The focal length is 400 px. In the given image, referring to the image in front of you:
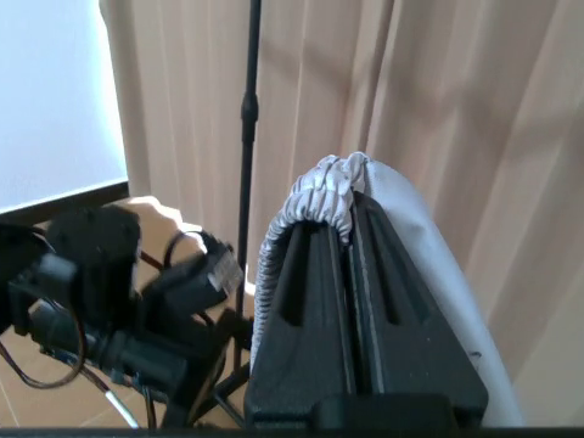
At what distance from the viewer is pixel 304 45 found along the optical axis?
846mm

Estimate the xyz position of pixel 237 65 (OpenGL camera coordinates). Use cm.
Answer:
(-14.0, 39.8, -102.5)

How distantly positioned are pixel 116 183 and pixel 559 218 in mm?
1853

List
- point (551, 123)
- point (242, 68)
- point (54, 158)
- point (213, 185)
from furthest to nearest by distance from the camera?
point (54, 158)
point (213, 185)
point (242, 68)
point (551, 123)

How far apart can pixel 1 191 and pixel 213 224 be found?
40.76 inches

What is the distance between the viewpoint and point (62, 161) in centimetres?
180.7

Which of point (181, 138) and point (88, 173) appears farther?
point (88, 173)

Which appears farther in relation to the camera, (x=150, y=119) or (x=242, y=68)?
(x=150, y=119)

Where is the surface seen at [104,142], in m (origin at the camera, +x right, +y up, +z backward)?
(-0.866, 0.350, -1.846)

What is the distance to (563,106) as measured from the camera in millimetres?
608

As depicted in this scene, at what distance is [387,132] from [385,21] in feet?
0.690

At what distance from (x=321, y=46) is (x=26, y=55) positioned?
1.324 metres

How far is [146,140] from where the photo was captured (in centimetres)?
150.6

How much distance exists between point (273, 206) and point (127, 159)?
0.842 m

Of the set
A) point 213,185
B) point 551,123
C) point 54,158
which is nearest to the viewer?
point 551,123

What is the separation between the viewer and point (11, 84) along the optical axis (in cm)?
156.7

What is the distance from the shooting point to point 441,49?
27.40 inches

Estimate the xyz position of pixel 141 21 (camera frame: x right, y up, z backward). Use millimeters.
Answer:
(-461, 607, -1222)

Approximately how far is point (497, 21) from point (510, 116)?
154 mm

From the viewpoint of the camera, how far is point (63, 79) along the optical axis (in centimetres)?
164.1

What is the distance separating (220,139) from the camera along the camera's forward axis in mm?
1203

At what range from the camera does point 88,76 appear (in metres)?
1.677

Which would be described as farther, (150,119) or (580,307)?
(150,119)
